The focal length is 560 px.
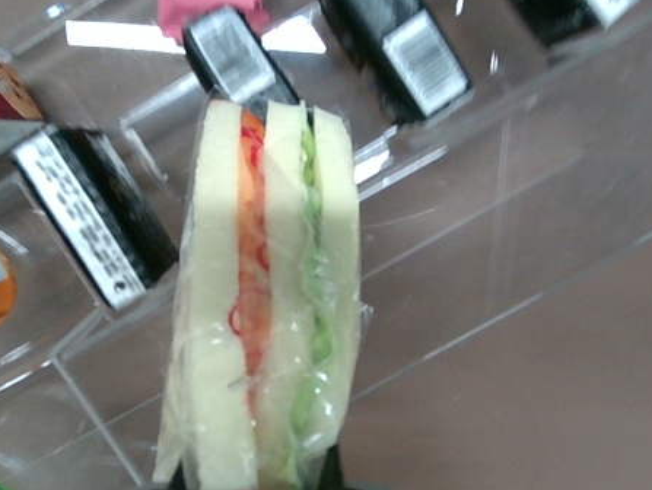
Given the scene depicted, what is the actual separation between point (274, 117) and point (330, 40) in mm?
206

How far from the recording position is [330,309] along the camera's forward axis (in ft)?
0.437

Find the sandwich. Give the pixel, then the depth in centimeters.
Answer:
(261,304), 12.9 centimeters

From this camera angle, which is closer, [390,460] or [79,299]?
[79,299]

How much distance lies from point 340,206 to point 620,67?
197mm

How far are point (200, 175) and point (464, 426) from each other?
0.319 meters

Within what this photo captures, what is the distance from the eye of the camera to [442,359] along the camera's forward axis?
386 millimetres

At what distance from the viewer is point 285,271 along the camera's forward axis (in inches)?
5.24

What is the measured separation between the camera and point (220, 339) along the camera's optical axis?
12.3cm

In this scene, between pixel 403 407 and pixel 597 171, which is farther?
pixel 403 407

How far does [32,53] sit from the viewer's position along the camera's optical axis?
34.1 centimetres

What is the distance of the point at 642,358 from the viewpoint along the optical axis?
392mm

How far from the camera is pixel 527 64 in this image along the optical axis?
34.0 cm

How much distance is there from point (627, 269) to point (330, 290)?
319 mm

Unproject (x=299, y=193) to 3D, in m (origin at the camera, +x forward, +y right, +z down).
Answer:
(0.143, -0.007, -0.013)

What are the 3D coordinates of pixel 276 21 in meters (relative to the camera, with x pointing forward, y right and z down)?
(0.339, -0.030, -0.134)

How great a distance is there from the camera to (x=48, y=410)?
0.743 ft

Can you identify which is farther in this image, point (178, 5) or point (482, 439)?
point (482, 439)
